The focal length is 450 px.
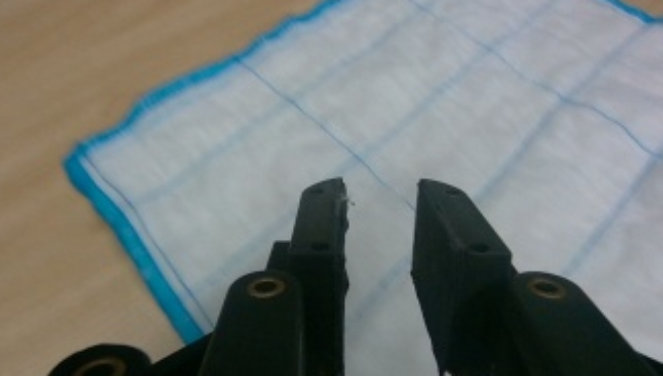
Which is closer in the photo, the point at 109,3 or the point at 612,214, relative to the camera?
the point at 612,214

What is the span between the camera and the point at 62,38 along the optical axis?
9.38 inches

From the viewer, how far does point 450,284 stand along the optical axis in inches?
3.04

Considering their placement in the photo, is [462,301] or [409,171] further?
[409,171]

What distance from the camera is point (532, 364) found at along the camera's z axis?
6.0 centimetres

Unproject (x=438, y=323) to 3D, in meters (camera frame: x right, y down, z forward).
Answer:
(0.020, 0.026, 0.083)

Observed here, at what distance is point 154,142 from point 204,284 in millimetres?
74

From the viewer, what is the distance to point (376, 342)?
0.489 feet

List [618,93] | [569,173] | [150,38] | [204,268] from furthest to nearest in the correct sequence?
[150,38] → [618,93] → [569,173] → [204,268]

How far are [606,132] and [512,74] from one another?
5.1cm

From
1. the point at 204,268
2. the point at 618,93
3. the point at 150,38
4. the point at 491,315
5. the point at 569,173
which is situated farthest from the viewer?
the point at 150,38

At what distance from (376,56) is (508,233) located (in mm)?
111

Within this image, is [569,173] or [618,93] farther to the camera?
[618,93]

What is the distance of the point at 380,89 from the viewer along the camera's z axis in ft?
0.70

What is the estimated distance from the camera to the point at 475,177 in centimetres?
18.5

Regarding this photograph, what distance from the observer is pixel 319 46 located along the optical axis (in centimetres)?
23.2

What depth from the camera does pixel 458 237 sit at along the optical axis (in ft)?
0.26

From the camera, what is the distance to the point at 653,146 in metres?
0.19

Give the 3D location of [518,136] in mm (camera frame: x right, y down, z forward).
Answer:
(83, -23, 197)

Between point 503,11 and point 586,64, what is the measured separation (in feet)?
0.18

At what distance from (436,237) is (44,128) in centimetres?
19.5

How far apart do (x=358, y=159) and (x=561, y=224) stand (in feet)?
0.28

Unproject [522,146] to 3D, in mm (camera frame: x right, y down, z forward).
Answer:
(84, -18, 194)
